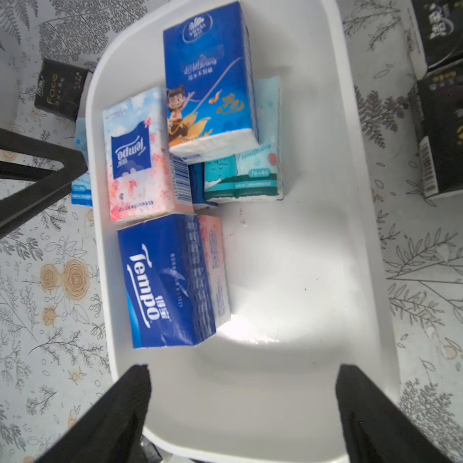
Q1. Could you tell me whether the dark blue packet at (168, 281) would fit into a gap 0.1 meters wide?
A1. Yes.

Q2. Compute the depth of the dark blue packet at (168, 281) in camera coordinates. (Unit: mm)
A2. About 151 millimeters.

